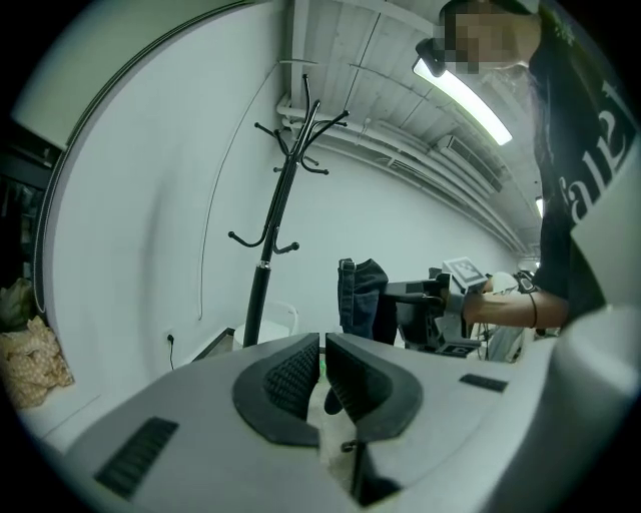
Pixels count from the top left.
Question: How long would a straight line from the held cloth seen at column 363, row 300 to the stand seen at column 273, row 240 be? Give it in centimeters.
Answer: 34.1 centimeters

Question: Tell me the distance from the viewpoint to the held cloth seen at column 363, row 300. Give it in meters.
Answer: 0.239 meters

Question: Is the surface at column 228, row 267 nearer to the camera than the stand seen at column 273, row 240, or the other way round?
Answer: The stand seen at column 273, row 240

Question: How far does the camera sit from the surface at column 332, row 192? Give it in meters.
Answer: 1.756 meters

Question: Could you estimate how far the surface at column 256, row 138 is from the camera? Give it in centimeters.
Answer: 115.2 centimeters

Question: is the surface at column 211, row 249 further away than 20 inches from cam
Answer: Yep

